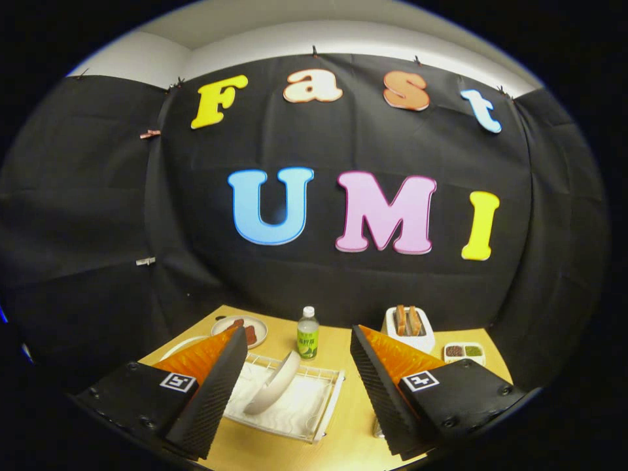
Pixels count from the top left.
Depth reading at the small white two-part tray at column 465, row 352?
18.1 inches
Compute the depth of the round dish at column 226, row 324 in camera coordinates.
25.9 inches
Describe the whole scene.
Two black and orange gripper fingers reach over a light wooden table holding a bottle with a green label, a white toaster with bread in it, a plate of food, a white rack and a small two-part tray. Behind the table hangs a black cloth with large colourful letters that spell "Fast UMI". The view is rounded and dark at the edges, as if through a fisheye lens.
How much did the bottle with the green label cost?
The photo can't show what the bottle cost.
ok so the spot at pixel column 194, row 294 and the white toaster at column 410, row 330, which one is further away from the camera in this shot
the spot at pixel column 194, row 294
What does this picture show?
It shows a gripper's view of a table with food and kitchen items in front of a black backdrop decorated with colourful letters.
